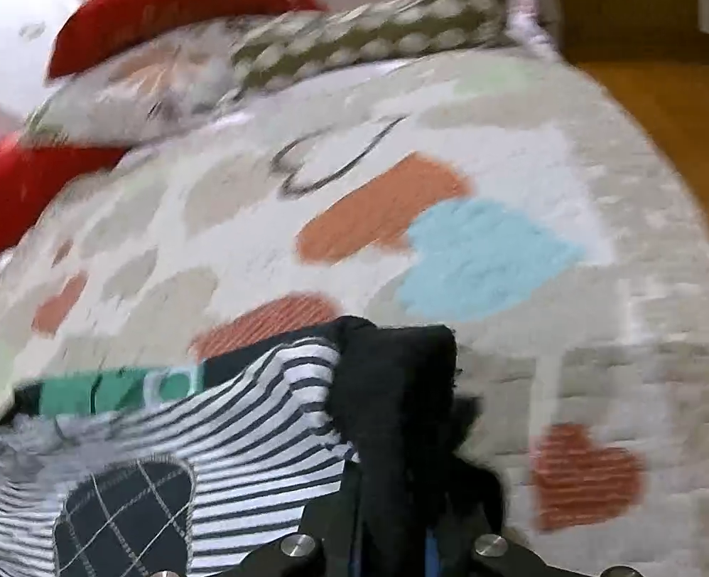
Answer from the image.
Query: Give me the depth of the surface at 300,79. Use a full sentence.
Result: Looking through the camera, the surface at 300,79 is about 57.7cm away.
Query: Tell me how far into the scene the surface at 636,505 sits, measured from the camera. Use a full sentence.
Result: In this image, the depth of the surface at 636,505 is roughly 11.4cm.
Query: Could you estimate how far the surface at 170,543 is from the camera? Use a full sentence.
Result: The surface at 170,543 sits 14.6cm from the camera.
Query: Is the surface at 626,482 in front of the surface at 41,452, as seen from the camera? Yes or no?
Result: Yes
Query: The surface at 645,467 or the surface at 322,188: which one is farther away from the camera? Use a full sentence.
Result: When the surface at 645,467 and the surface at 322,188 are compared by camera distance, the farther is the surface at 322,188.
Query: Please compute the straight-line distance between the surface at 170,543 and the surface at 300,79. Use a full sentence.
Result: From the surface at 170,543 to the surface at 300,79 it is 59.1cm.
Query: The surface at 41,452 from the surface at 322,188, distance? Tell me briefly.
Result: Straight-line distance, the surface at 41,452 to the surface at 322,188: 26.0cm.
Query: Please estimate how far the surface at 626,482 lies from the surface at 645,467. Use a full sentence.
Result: The surface at 626,482 and the surface at 645,467 sit about 1.0cm from each other.
